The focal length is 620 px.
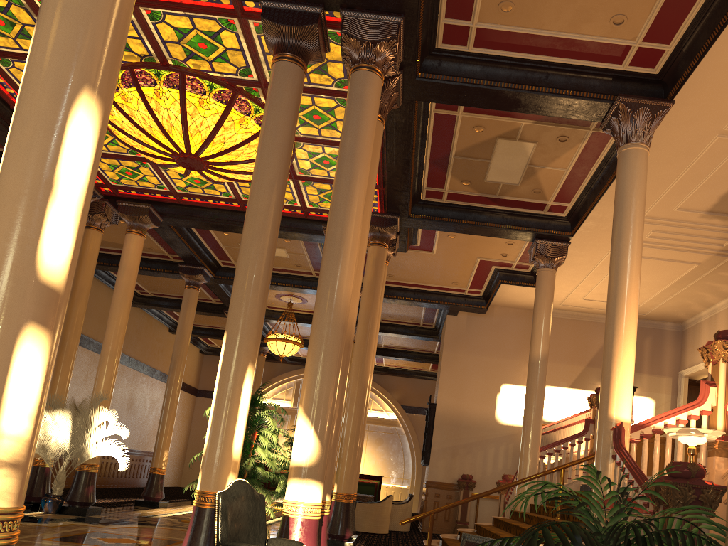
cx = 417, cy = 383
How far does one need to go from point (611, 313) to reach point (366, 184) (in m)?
3.08

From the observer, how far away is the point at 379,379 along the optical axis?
2812 centimetres

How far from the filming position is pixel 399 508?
50.4 ft

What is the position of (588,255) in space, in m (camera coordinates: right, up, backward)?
(3.66, 2.69, -13.01)

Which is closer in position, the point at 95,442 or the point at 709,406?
the point at 709,406

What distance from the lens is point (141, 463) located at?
22.6m

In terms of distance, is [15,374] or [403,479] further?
[403,479]

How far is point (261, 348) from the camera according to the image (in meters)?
23.3

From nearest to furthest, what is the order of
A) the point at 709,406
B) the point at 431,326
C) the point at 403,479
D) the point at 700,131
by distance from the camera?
the point at 709,406 < the point at 700,131 < the point at 431,326 < the point at 403,479

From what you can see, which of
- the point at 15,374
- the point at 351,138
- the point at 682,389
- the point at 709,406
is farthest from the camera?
the point at 682,389

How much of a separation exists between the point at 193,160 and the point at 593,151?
5.89 metres

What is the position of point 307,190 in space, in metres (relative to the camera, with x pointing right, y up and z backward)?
(-1.95, 3.47, -11.17)

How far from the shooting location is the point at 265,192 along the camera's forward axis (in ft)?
20.2

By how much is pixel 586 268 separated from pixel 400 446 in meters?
15.5

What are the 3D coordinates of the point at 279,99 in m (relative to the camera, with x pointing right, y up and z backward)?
(-1.40, 2.89, -6.31)

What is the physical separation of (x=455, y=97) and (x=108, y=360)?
311 inches

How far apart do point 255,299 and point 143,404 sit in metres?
18.2

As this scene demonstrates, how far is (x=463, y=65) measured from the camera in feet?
23.9

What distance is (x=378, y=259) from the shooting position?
1108 cm

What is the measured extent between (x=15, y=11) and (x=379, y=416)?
21.5 meters

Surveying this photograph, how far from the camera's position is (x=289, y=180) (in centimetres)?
1086

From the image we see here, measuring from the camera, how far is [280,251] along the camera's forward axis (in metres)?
14.5

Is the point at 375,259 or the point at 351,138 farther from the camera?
the point at 375,259
